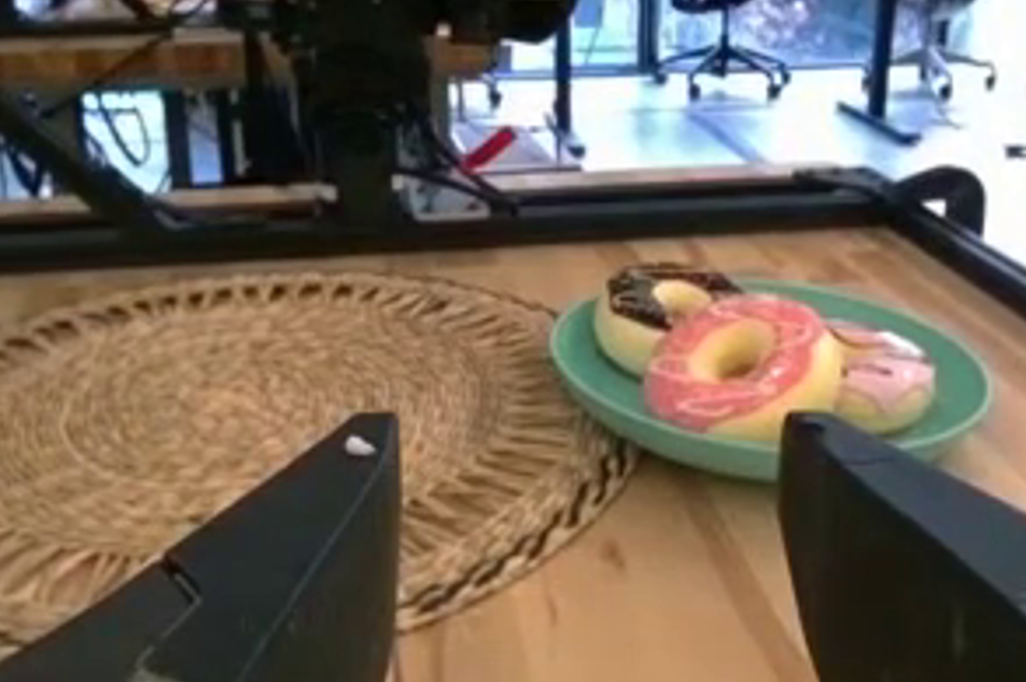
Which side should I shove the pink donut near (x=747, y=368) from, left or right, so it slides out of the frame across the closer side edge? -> Left
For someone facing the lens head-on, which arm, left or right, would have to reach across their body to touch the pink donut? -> Right
